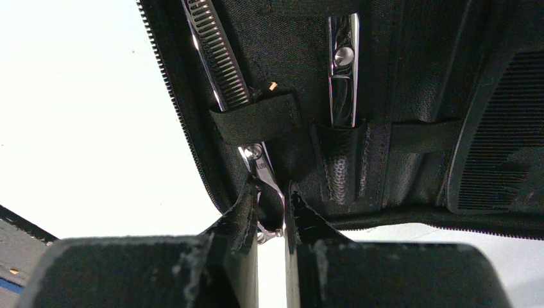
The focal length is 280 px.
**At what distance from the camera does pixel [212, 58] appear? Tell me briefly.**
Roughly 4.1 in from the viewpoint.

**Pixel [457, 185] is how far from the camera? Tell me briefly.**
Maybe 5.7 in.

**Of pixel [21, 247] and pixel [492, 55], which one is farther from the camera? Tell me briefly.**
Pixel [21, 247], I'd say.

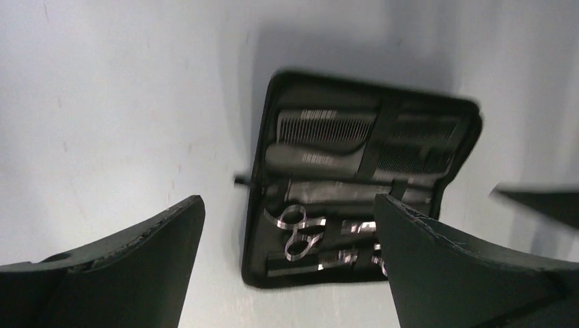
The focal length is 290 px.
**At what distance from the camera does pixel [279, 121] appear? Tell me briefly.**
Roughly 9.3 in from the viewpoint.

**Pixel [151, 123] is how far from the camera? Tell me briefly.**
Maybe 9.1 in.

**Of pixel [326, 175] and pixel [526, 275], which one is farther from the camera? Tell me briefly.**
Pixel [326, 175], I'd say.

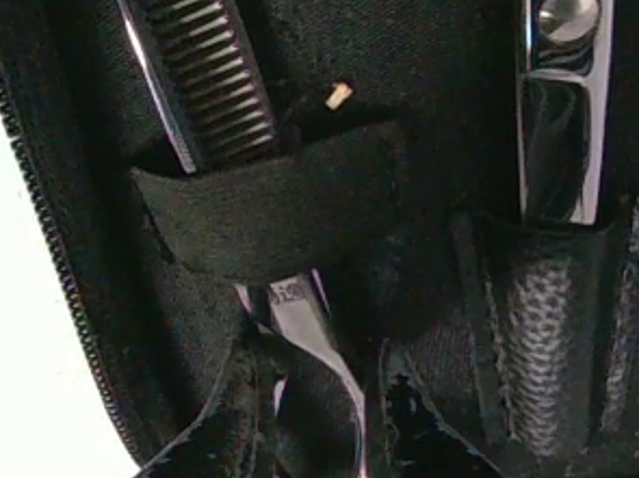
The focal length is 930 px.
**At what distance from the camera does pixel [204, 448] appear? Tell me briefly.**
Roughly 3.9 in from the viewpoint.

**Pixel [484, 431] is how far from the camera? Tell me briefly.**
Maybe 6.5 in.

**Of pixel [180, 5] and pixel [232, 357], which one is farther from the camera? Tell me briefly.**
Pixel [232, 357], I'd say.

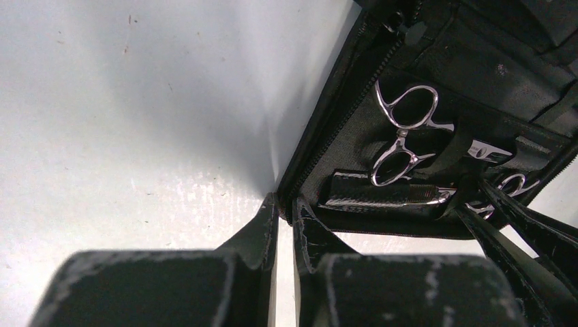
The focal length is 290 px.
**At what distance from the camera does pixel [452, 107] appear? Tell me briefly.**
Roughly 5.7 in from the viewpoint.

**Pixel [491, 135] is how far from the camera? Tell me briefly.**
Maybe 6.7 in.

